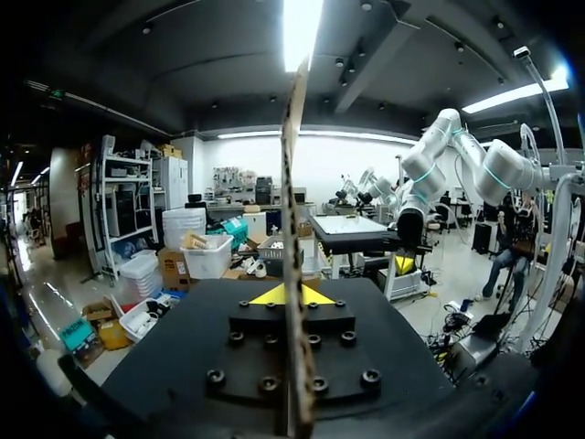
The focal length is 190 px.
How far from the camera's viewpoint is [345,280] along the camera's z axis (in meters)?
0.685

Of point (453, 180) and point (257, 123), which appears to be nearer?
point (257, 123)

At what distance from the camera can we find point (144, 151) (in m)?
2.737

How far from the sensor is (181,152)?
13.637ft

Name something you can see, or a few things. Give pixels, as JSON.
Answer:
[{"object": "cardboard", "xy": [288, 187]}]

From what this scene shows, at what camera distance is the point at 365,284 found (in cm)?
63.5

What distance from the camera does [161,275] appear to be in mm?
1564

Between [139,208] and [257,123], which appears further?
[257,123]

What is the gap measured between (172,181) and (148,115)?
1678 mm

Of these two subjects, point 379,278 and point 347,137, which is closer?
point 379,278

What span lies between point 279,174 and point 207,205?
199.0 centimetres

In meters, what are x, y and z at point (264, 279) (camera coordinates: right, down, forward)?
(-0.201, 0.441, 1.258)

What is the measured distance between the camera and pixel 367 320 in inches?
17.02

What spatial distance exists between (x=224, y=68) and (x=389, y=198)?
11.178 feet

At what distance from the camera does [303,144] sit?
496.2 cm

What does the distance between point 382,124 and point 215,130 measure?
4.374 meters

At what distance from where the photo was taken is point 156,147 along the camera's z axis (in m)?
3.274

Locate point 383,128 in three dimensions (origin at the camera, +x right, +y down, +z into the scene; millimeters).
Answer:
(2376, -2298, 4375)
